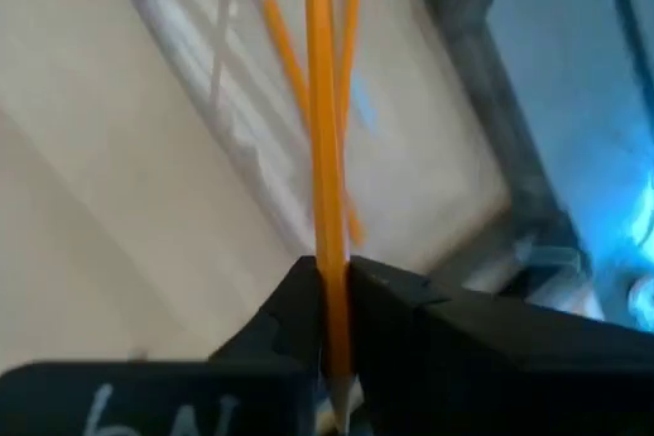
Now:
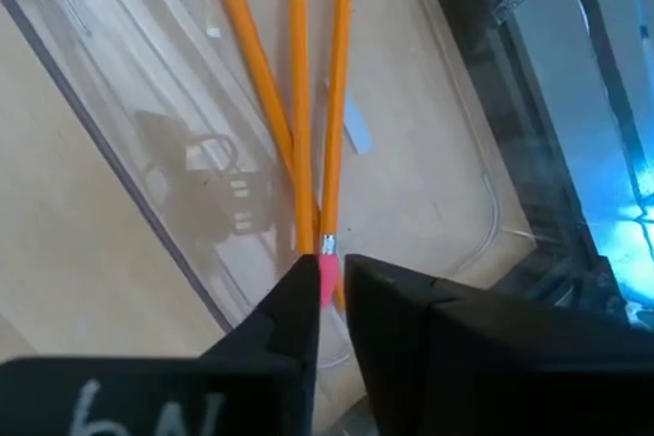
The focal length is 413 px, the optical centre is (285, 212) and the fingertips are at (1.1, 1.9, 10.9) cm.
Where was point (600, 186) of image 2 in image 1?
[566, 150]
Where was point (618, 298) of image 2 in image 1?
[581, 255]
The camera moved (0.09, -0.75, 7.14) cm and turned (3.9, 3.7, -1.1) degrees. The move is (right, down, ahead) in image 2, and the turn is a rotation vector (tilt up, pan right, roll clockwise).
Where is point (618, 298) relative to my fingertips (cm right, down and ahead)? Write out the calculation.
Same point in image 1: (581, 255)
Lens distortion: small
Corrected for the turn = (581, 255) rotated by (-3.9, -3.7, 1.1) degrees = (544, 286)
Disparity in x = 544 − 618 = -74 px
Pixels from centre = 544 − 285 = 259 px
Depth = (focal length × move right − pixels from centre × move ahead) ÷ disparity = (413 × 0.09 − 259 × 7.14) ÷ (-74) = (37.17 − 1849.26) ÷ (-74) = -1812.09 ÷ (-74) = 24.5 cm
Right of the camera ≈ 20.1 cm
Down from the camera ≈ 5.2 cm
From the fingertips = (right, down, depth) − fingertips = (20.1, 5.2, 24.5) − (1.1, 1.9, 10.9) = (19.0, 3.3, 13.6) cm
Is that point where the fingertips would close? no
